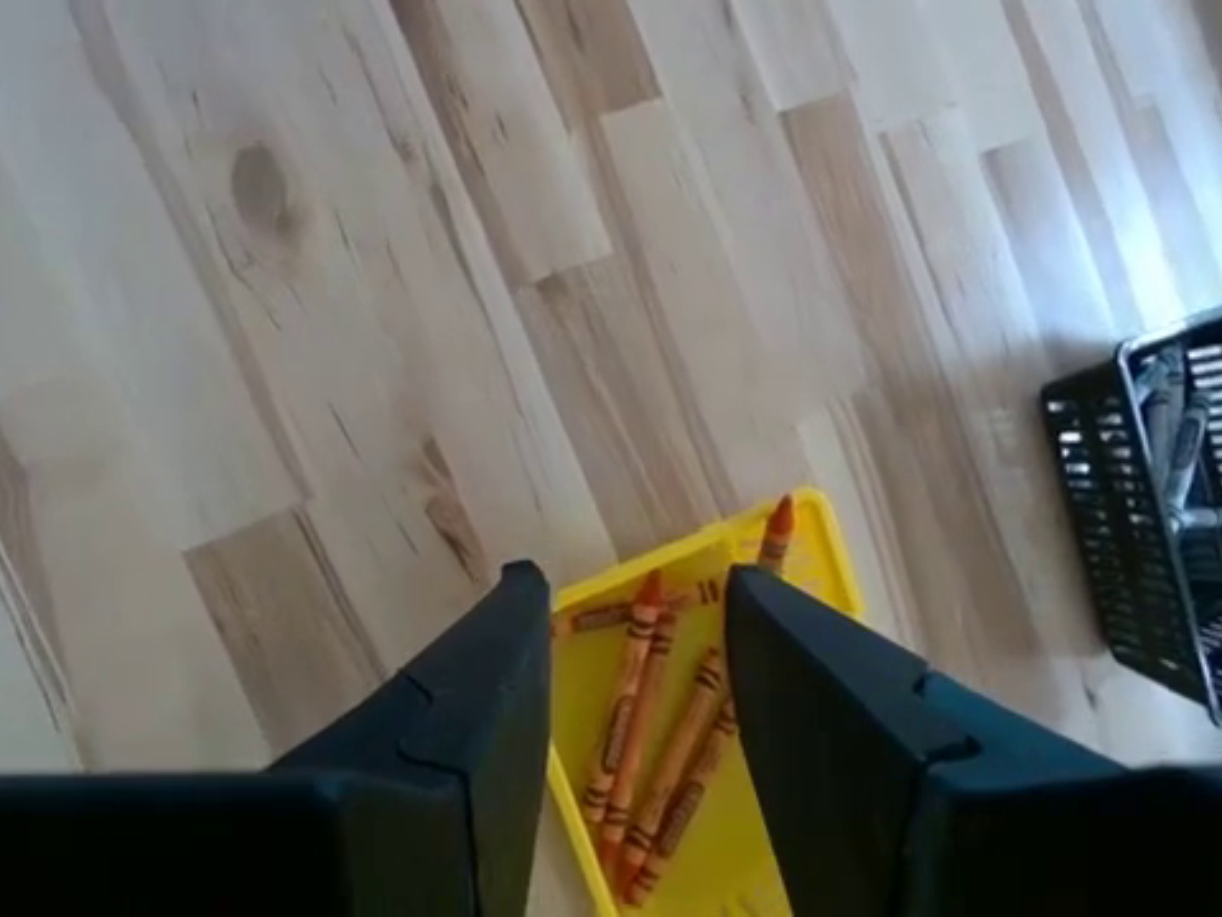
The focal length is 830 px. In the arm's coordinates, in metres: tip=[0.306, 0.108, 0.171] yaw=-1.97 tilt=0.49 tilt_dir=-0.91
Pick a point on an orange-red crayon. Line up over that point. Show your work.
Orange-red crayon: pixel (650, 602)
Spot straight below the gripper: (470, 545)
Offset right in the picture ≈ 0.059 m
Offset up in the picture ≈ -0.019 m
Picture right, in the arm's axes = (cos(yaw), sin(yaw)) = (cos(-1.97), sin(-1.97)) = (-0.389, -0.921)
Picture up, in the arm's axes = (-sin(yaw), cos(yaw)) = (0.921, -0.389)
Move = offset right × picture right + offset up × picture up = 0.059 × (-0.389, -0.921) + (-0.019) × (0.921, -0.389) = (-0.040, -0.047) m
Goal = tip + move = (0.306, 0.108) + (-0.040, -0.047) = (0.266, 0.061) m
Length of the move = √((-0.040)² + (-0.047)²) = 0.062 m
Lined up before moving (within 0.02 m)? 0.062 ≥ 0.02, so no
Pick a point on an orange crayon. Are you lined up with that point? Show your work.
Orange crayon: pixel (635, 864)
Spot straight below the gripper: (470, 545)
Offset right in the picture ≈ 0.058 m
Offset up in the picture ≈ -0.111 m
Picture right, in the arm's axes = (cos(yaw), sin(yaw)) = (cos(-1.97), sin(-1.97)) = (-0.389, -0.921)
Picture up, in the arm's axes = (-sin(yaw), cos(yaw)) = (0.921, -0.389)
Move = offset right × picture right + offset up × picture up = 0.058 × (-0.389, -0.921) + (-0.111) × (0.921, -0.389) = (-0.125, -0.010) m
Goal = tip + move = (0.306, 0.108) + (-0.125, -0.010) = (0.181, 0.098) m
Length of the move = √((-0.125)² + (-0.010)²) = 0.125 m
Lined up (within 0.02 m)? 0.125 ≥ 0.02, so no
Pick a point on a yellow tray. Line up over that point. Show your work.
Yellow tray: pixel (719, 880)
Spot straight below the gripper: (470, 545)
Offset right in the picture ≈ 0.094 m
Offset up in the picture ≈ -0.124 m
Picture right, in the arm's axes = (cos(yaw), sin(yaw)) = (cos(-1.97), sin(-1.97)) = (-0.389, -0.921)
Picture up, in the arm's axes = (-sin(yaw), cos(yaw)) = (0.921, -0.389)
Move = offset right × picture right + offset up × picture up = 0.094 × (-0.389, -0.921) + (-0.124) × (0.921, -0.389) = (-0.151, -0.038) m
Goal = tip + move = (0.306, 0.108) + (-0.151, -0.038) = (0.155, 0.070) m
Length of the move = √((-0.151)² + (-0.038)²) = 0.156 m
Lined up before moving (within 0.02 m)? 0.156 ≥ 0.02, so no
